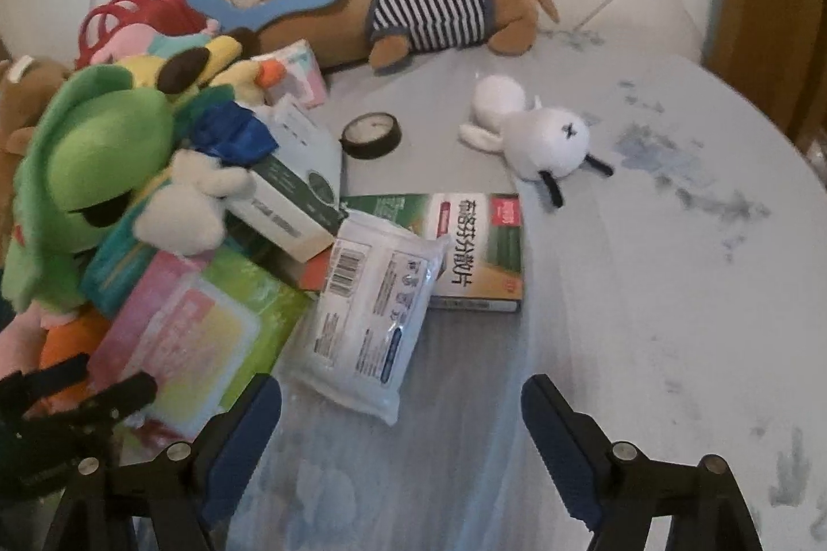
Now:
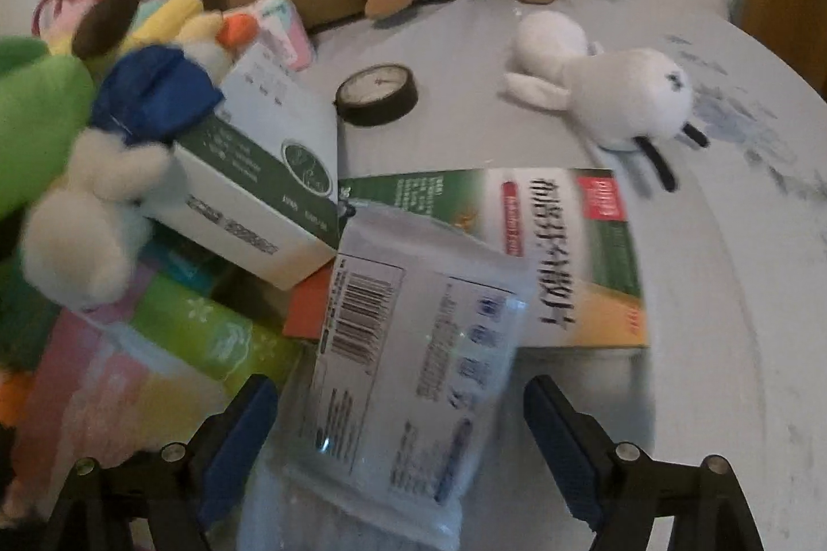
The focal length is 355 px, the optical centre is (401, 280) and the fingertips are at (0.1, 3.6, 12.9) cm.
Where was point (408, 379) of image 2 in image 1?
[369, 305]
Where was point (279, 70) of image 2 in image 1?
[305, 119]
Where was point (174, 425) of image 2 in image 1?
[226, 340]
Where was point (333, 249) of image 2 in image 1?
[333, 237]
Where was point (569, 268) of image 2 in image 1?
[473, 253]
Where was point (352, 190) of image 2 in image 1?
[348, 203]
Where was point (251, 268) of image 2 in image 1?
[284, 246]
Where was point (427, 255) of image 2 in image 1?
[385, 239]
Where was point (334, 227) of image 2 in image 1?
[335, 224]
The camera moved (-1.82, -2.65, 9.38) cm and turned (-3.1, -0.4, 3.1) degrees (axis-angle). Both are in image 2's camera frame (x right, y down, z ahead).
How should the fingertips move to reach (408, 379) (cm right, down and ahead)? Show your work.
Match in image 1: (369, 305)
Lens distortion: small
Without the rotation = (369, 305) rotated by (3.1, 0.4, -3.1) degrees = (372, 287)
Parallax in y = 287 - 379 = -92 px
Pixels from centre = 287 - 280 = 7 px
Depth = (focal length × move down - pixels from centre × move ahead) / parallax = (355 × (-2.65) - 7 × 9.38) / (-92) = (-940.75 - 65.66) / (-92) = -1006.41 / (-92) = 10.9 cm
Right of the camera = (x - centre x) × depth / focal length = (408 - 401) × 10.9 / 355 = 0.2 cm
Down from the camera = (y - centre y) × depth / focal length = (379 - 280) × 10.9 / 355 = 3.0 cm
Offset = (right, down, depth) - fingertips = (0.2, 3.0, 10.9) - (0.1, 3.6, 12.9) = (0.1, -0.6, -2.0) cm
Between the fingers? yes
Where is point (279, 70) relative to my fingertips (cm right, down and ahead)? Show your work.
Match in image 1: (305, 119)
Lens distortion: too large to triangulate
Depth ≈ 17.0 cm
Right of the camera ≈ -7.0 cm
Down from the camera ≈ -12.1 cm
Offset = (right, down, depth) - fingertips = (-7.0, -12.1, 17.0) - (0.1, 3.6, 12.9) = (-7.1, -15.7, 4.1) cm
Between the fingers? no
